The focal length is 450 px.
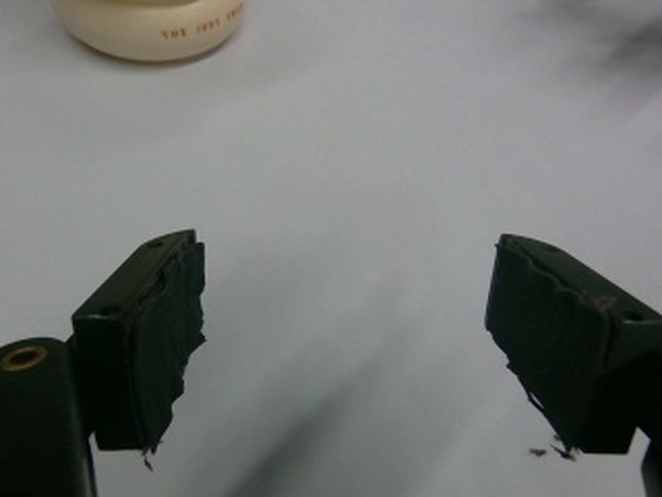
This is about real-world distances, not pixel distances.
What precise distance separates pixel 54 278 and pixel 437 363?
0.479ft

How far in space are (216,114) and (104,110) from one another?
53 mm

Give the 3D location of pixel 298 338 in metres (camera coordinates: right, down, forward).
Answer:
(-0.012, 0.033, 0.165)

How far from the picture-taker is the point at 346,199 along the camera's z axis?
205 millimetres

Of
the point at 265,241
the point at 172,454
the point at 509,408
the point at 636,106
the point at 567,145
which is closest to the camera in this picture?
the point at 172,454

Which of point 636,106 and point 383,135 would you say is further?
point 636,106

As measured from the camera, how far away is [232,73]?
24.0cm

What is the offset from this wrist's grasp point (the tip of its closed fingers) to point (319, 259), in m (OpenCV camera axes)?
(-0.008, -0.003, 0.071)

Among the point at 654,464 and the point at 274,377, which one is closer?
the point at 654,464

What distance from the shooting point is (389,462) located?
14.7 cm

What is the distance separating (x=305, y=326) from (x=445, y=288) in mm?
61

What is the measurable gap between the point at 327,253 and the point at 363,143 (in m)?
0.069

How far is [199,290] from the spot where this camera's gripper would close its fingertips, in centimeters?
3.6

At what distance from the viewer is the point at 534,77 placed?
0.283 meters

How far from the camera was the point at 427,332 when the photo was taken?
0.175m

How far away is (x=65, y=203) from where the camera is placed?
17.8cm

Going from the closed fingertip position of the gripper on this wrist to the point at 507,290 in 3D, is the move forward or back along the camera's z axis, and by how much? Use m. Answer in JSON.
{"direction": "back", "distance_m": 0.021}

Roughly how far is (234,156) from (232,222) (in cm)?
3.8

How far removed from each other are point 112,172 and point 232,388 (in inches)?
4.31

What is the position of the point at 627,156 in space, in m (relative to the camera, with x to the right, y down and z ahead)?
(0.163, -0.051, 0.255)

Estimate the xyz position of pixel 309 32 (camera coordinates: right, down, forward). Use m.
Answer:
(-0.014, -0.132, 0.273)

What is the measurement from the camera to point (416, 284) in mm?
186

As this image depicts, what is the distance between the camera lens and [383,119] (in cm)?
23.9

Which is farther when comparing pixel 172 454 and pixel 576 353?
pixel 172 454

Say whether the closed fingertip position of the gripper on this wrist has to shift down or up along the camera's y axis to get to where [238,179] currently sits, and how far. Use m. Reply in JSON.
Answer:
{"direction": "up", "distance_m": 0.039}

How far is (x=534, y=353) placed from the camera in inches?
3.35

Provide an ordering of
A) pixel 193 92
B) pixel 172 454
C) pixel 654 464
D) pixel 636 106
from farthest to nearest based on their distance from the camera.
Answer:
pixel 636 106 > pixel 193 92 > pixel 172 454 > pixel 654 464
